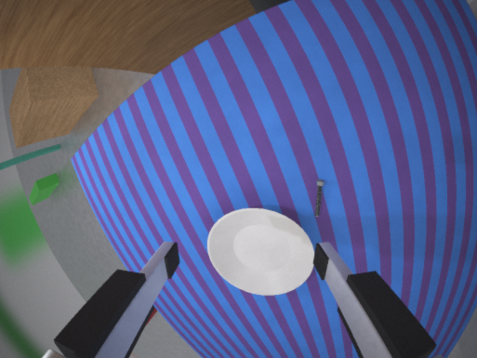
The along-axis distance from the fingertips to the plate located at x=260, y=251 works out to 11 cm.
The alignment correction needed for the bolt located at x=319, y=195 in the gripper's frame is 8 cm to the right and 3 cm up.
Seen from the camera, the bolt located at x=319, y=195 lies at a depth of 22 cm.
Counting only the direction the gripper points, the spot at pixel x=464, y=188 is ahead of the jaw tips by 3 cm.
To be in line with the plate located at x=260, y=251, the fingertips should slide 2 cm to the right.
Laterally, the spot at pixel x=464, y=188 lies away from the gripper tips by 29 cm to the right.
The arm brings its fingertips to the spot at pixel x=255, y=73 by translating the gripper 1 cm to the right, 16 cm up and 9 cm forward.
Counting only the direction the gripper points, the spot at pixel x=320, y=34 is ahead of the jaw tips by 6 cm.
